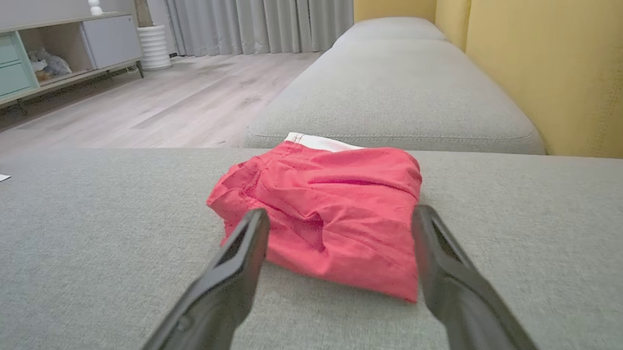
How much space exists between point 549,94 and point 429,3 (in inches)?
88.45

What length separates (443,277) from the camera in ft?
0.26

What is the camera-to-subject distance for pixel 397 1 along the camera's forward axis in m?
2.60

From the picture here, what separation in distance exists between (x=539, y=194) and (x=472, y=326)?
31.2 centimetres

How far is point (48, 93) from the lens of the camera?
2.82 metres

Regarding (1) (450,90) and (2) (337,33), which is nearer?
(1) (450,90)

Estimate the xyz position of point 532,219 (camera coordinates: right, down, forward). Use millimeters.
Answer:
(186, 37, 282)

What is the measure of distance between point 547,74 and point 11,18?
307.4cm

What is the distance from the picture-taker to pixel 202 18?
12.728 feet

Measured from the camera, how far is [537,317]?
0.653ft

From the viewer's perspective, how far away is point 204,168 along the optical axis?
42.9 cm

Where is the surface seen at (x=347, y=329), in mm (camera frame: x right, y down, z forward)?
(22, 92, 205)

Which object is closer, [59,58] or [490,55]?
[490,55]

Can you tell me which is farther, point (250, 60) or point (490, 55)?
point (250, 60)

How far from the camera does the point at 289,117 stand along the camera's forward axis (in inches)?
27.01

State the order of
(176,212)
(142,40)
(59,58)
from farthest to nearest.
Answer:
(142,40) > (59,58) > (176,212)

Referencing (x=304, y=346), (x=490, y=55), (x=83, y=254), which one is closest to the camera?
(x=304, y=346)

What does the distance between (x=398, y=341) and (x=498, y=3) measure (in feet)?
3.70

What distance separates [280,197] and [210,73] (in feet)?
10.09

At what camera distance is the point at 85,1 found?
291.8cm

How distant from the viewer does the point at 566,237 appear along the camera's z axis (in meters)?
0.26

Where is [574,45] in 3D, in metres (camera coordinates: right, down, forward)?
(0.430, -0.212, 0.548)

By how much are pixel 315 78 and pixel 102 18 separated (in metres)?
2.43
